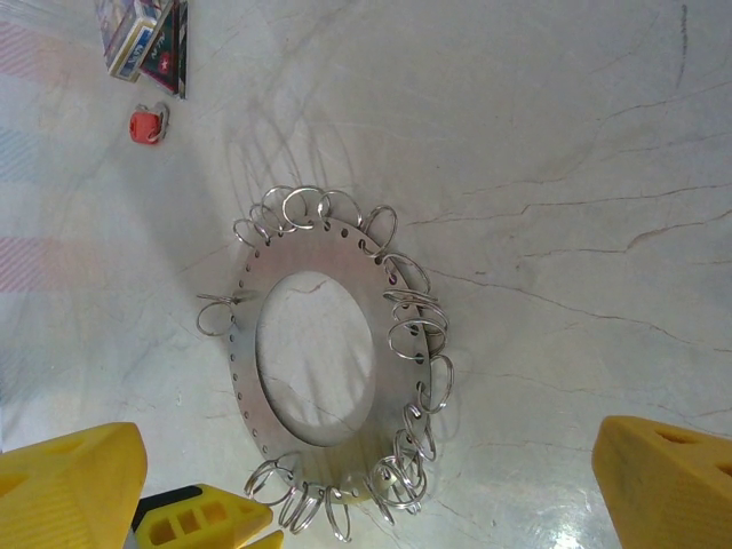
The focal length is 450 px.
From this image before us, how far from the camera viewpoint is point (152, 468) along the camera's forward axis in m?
0.338

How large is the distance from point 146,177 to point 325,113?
0.188 metres

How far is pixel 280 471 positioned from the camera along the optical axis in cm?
23.9

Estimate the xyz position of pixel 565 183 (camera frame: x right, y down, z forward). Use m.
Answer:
(0.067, -0.031, 0.147)

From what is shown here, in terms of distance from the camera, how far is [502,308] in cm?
16.1

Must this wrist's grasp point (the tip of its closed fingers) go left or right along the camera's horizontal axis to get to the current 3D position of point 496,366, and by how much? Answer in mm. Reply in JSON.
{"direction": "right", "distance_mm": 48}

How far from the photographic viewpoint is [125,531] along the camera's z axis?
8.8cm

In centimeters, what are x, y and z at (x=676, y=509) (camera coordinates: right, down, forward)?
(5.0, 3.7, 7.1)

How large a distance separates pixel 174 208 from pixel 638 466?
11.95 inches

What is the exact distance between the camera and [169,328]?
31.8 cm

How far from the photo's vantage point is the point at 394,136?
19.1cm

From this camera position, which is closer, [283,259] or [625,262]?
[625,262]

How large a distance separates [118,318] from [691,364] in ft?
1.270

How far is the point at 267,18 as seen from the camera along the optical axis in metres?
0.244

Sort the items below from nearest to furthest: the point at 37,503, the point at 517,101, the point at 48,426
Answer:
the point at 37,503 → the point at 517,101 → the point at 48,426

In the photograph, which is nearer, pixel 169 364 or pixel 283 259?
pixel 283 259

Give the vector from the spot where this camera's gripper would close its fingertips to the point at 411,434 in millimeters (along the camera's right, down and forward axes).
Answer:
(19, 30, 92)

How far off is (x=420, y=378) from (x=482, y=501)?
0.165ft

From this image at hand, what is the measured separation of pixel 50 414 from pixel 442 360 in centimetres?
50.3

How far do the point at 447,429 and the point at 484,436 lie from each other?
1.5 cm

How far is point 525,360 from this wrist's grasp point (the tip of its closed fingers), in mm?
85

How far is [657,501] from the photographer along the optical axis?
0.247ft

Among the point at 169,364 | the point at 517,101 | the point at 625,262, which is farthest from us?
the point at 169,364

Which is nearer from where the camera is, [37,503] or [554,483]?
[37,503]

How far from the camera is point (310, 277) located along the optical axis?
225 mm

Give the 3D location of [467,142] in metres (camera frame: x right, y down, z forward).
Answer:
(0.040, -0.051, 0.170)

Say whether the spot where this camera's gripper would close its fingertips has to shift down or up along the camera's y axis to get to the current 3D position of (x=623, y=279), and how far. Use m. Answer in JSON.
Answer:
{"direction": "up", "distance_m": 0.034}
